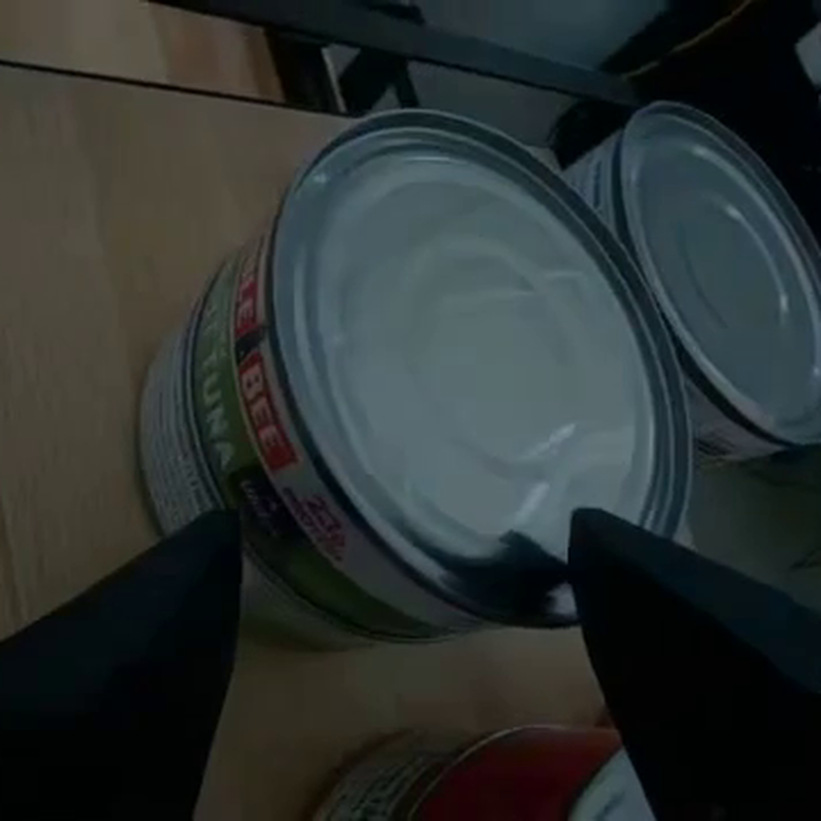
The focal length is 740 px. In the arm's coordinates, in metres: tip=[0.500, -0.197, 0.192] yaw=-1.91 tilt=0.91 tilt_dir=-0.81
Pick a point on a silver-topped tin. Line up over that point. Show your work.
Silver-topped tin: pixel (450, 375)
Where the gripper would land: (408, 540)
Error right in the picture ≈ 0.004 m
Error up in the picture ≈ 0.025 m
Picture right, in the arm's axes = (cos(yaw), sin(yaw)) = (cos(-1.91), sin(-1.91)) = (-0.333, -0.943)
Picture up, in the arm's axes = (-sin(yaw), cos(yaw)) = (0.943, -0.333)
Move = error right × picture right + error up × picture up = 0.004 × (-0.333, -0.943) + 0.025 × (0.943, -0.333) = (0.022, -0.012) m
Target = tip + move = (0.500, -0.197) + (0.022, -0.012) = (0.522, -0.209) m
Distance to move = √(0.022² + (-0.012)²) = 0.025 m
Lined up already (within 0.02 m)? 0.025 ≥ 0.02, so no
